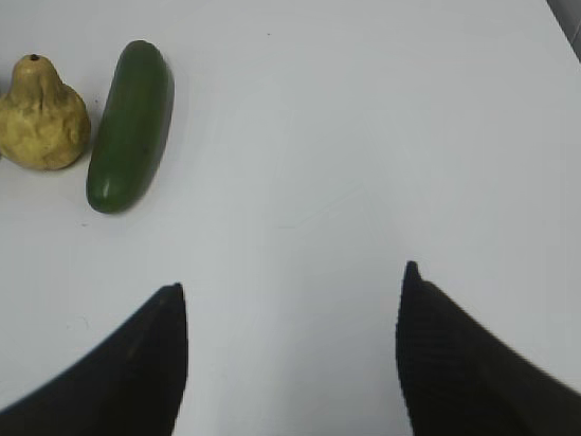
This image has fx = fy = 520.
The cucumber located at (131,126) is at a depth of 0.402 meters.
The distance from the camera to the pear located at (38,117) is 0.386 meters.
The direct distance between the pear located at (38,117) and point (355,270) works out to 0.256 meters.
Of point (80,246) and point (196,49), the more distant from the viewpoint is point (196,49).
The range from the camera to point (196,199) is 0.405 meters.
